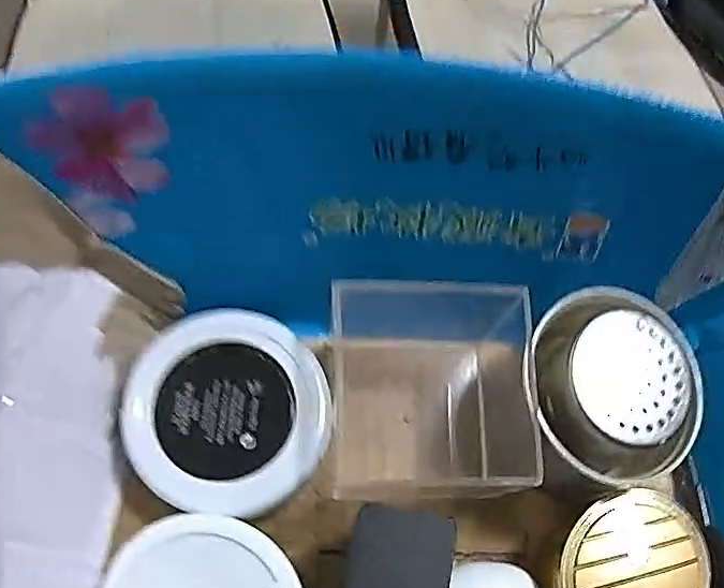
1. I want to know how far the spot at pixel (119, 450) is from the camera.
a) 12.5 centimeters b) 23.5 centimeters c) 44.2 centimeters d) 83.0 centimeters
b
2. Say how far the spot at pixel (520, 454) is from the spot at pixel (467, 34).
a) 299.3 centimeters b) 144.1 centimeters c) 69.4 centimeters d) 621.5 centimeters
c
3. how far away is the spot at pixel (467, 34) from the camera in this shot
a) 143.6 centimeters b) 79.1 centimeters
b
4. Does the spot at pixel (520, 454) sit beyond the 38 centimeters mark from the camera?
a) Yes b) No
b
